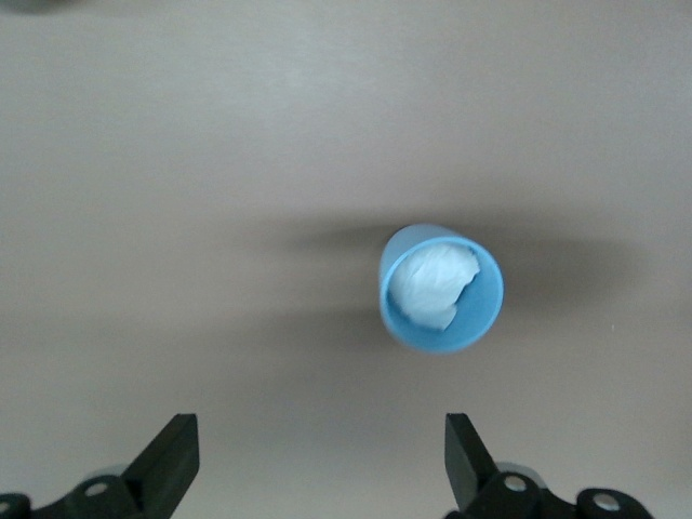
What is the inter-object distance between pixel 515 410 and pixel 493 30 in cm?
33.7

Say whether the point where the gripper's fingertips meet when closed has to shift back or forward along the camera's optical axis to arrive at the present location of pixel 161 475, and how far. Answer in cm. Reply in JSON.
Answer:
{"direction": "back", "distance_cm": 4.4}

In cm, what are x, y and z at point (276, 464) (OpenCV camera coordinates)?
(-7.4, 20.2, 42.0)

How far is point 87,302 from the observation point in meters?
0.365

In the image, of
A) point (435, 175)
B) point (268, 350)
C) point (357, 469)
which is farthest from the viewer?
point (357, 469)

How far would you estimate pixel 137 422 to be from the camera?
40.2 centimetres

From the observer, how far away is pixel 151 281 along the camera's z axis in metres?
0.361

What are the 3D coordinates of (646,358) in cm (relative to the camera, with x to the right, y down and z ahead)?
(28.2, 9.0, 39.5)

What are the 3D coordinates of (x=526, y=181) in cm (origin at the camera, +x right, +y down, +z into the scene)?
(14.6, -6.9, 34.4)

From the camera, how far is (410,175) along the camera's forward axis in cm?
34.1

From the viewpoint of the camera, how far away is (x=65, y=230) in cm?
34.7

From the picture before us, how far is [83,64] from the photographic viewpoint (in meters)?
0.311

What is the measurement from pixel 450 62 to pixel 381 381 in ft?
0.917

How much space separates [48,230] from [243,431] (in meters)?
0.250

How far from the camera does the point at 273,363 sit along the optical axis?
0.387 m

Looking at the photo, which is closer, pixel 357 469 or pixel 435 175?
pixel 435 175

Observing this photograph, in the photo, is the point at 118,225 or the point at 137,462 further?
the point at 118,225

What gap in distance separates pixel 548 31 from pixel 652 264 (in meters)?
0.219

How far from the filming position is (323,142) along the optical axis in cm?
33.1

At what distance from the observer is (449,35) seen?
0.312m

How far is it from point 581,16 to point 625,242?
0.186m

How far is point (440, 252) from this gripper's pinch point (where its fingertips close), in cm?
16.3

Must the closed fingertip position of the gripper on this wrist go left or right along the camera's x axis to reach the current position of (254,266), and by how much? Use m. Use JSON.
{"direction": "left", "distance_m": 0.071}

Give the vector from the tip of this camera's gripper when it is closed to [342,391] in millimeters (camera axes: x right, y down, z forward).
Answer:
(4, 59, 233)

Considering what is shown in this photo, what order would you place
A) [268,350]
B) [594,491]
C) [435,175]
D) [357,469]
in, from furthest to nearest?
1. [357,469]
2. [268,350]
3. [435,175]
4. [594,491]

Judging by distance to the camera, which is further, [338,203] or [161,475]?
[338,203]
